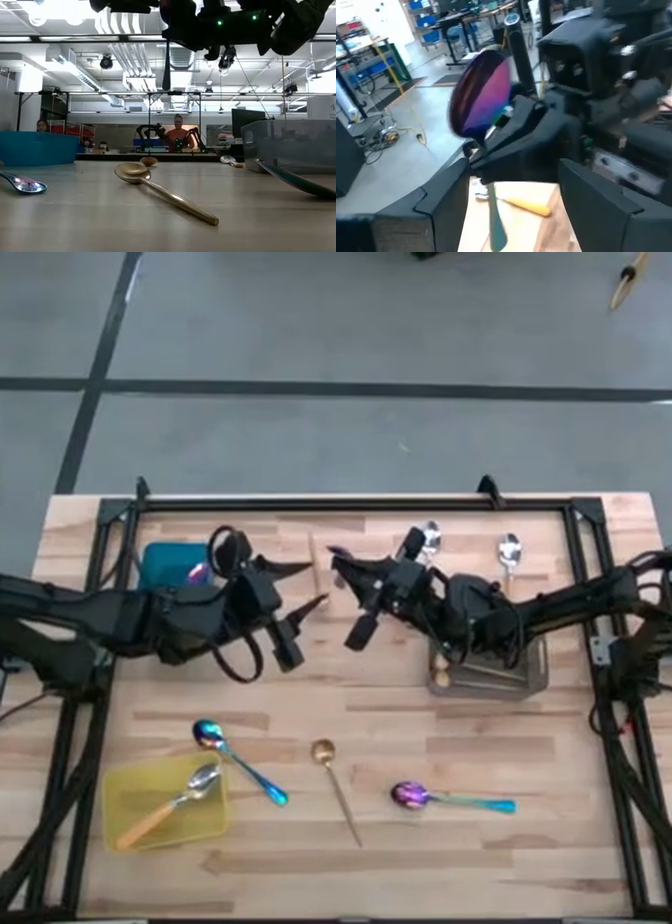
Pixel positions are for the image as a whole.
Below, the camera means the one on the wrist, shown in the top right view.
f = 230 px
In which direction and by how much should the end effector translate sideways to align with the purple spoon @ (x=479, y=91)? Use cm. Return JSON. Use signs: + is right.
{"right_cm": -1.8}
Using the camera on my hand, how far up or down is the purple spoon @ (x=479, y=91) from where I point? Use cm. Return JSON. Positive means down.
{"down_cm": -3.1}
